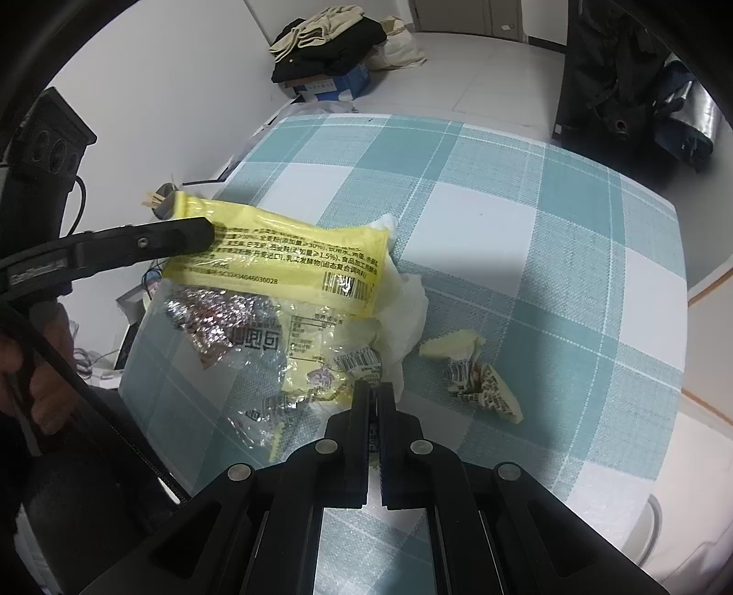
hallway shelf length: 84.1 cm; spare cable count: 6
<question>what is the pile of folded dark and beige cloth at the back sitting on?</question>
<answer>the folded cloth is sitting on top of a blue box.</answer>
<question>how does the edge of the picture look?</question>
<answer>dark and curved at the corners, like a wide fisheye lens</answer>
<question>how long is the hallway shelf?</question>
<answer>84.1 cm</answer>
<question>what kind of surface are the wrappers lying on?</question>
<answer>a table with a checked cloth</answer>
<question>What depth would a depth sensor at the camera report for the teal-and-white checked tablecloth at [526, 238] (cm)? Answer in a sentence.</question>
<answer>The teal-and-white checked tablecloth at [526, 238] lies at roughly 15.0 cm from the camera.</answer>
